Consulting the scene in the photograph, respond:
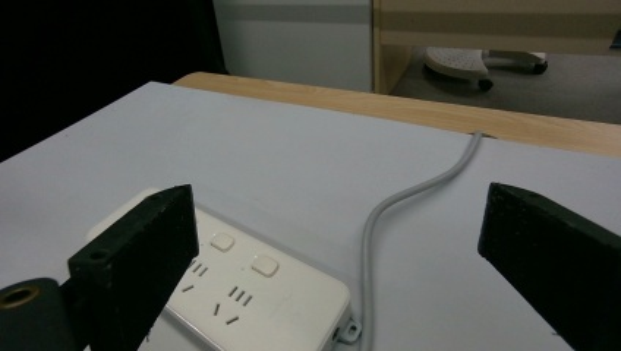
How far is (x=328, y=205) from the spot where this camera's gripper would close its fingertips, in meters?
0.178

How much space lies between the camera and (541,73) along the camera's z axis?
161.5 cm

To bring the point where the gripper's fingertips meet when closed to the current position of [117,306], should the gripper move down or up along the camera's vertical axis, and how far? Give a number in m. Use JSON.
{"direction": "down", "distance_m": 0.019}

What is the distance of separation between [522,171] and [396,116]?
17.0 cm

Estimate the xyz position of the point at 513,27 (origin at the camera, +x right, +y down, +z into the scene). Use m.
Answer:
(0.736, -0.537, 1.143)

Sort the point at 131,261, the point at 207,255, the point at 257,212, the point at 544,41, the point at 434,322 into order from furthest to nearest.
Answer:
the point at 544,41, the point at 257,212, the point at 207,255, the point at 434,322, the point at 131,261

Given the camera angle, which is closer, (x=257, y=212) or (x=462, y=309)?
(x=462, y=309)

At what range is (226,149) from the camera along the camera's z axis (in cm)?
38.1

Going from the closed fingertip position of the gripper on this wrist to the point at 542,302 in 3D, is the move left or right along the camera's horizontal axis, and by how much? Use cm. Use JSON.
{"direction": "right", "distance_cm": 4.6}

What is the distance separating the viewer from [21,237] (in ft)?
1.015

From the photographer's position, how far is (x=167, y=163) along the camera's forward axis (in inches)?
14.77

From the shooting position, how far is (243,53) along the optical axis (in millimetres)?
1663

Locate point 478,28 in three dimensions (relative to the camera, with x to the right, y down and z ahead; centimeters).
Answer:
(63.6, -55.6, 119.5)

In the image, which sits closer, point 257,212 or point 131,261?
point 131,261

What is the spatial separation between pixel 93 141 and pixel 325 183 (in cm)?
34.8

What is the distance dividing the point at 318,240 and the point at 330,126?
17.2cm

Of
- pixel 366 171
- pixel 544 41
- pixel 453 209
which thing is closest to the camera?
pixel 453 209

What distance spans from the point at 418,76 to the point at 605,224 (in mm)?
1676

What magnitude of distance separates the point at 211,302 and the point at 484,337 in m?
0.168

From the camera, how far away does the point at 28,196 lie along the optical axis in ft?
1.183

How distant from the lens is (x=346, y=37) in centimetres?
140.5

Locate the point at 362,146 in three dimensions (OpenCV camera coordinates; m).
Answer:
(0.058, -0.031, 0.350)

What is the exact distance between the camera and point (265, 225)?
28.1 cm

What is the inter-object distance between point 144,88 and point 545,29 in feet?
4.247

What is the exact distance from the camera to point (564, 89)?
4.850 feet

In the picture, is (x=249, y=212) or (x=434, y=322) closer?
(x=434, y=322)

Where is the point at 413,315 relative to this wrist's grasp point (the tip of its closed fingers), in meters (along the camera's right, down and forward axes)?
(0.058, 0.084, 0.093)
